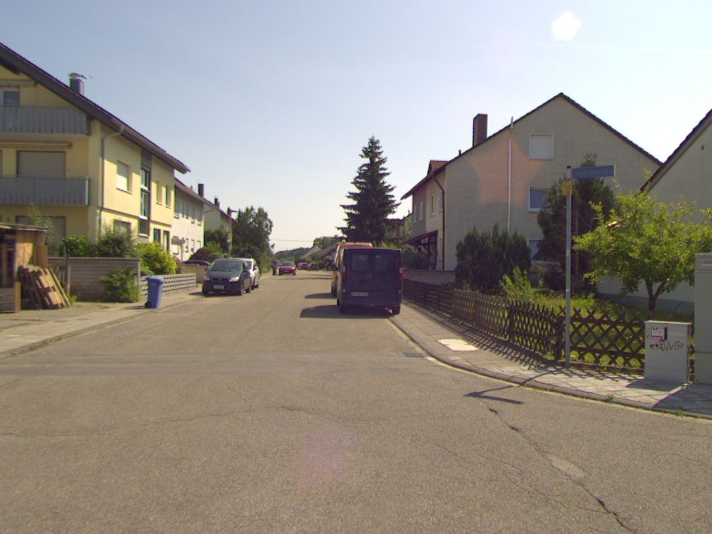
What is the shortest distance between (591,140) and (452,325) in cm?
2257

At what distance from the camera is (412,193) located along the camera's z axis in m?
46.2

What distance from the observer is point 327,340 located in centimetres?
1227

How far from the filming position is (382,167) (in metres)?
64.8

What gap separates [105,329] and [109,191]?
53.6 feet

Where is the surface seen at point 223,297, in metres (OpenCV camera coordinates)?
(-5.20, 1.18, 25.57)

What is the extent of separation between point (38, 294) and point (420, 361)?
1376 cm

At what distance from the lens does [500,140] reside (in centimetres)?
3362

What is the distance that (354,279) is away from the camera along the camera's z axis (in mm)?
18750

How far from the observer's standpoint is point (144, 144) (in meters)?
31.7

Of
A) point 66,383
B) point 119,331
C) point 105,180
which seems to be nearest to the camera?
point 66,383

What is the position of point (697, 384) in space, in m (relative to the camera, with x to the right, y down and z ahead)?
(4.16, 1.37, 7.78)

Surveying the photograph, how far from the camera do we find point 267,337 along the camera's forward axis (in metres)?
12.6

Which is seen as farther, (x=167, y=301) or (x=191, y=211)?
(x=191, y=211)

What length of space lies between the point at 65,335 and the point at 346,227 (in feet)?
168

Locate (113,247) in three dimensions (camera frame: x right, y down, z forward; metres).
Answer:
(-9.11, -0.69, 24.44)

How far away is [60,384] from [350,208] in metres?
57.8

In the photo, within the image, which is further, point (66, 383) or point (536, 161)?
point (536, 161)

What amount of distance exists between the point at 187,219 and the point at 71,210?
26.5m

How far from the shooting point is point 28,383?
7881 millimetres

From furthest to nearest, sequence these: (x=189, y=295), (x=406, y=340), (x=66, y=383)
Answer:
(x=189, y=295) → (x=406, y=340) → (x=66, y=383)

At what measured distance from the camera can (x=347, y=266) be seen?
18764 millimetres

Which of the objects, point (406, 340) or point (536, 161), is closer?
point (406, 340)
